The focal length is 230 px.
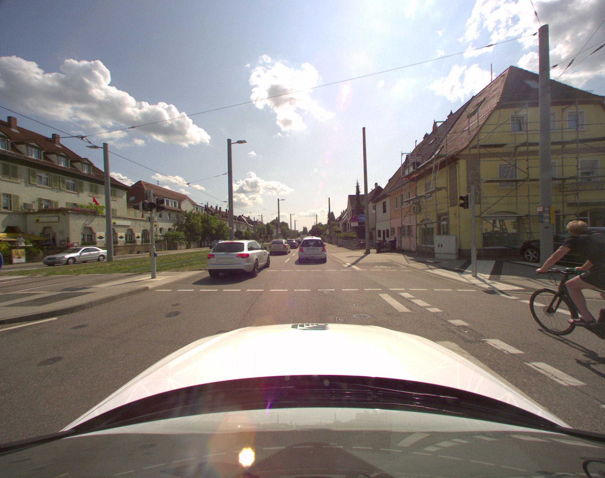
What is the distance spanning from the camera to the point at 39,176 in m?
25.1

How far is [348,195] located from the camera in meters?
53.9

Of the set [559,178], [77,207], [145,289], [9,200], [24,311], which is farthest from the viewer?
[77,207]

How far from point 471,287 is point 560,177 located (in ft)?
37.6

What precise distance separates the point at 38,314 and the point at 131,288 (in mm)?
2257

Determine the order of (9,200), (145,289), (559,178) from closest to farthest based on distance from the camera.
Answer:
(145,289) < (559,178) < (9,200)

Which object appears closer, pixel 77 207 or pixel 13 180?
pixel 13 180

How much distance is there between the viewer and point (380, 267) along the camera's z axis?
38.2ft

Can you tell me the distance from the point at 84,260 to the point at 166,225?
95.7ft

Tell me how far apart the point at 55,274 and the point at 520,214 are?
84.2 feet

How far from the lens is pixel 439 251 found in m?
13.5

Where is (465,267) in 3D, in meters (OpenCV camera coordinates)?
(7.36, 1.38, 10.48)

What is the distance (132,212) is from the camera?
4267 centimetres

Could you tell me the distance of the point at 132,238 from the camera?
32.3 m

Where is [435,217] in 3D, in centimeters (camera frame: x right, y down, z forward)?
(938, -145, 1644)

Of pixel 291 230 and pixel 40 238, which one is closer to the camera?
pixel 40 238

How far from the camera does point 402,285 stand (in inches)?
286

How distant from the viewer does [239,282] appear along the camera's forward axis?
8027 mm

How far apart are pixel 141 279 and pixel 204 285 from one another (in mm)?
3276

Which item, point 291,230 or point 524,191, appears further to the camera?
point 291,230

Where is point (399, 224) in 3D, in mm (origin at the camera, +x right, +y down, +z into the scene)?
(9521, -1306, 23355)

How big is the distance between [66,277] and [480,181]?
22.2 metres

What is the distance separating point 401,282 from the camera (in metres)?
7.68
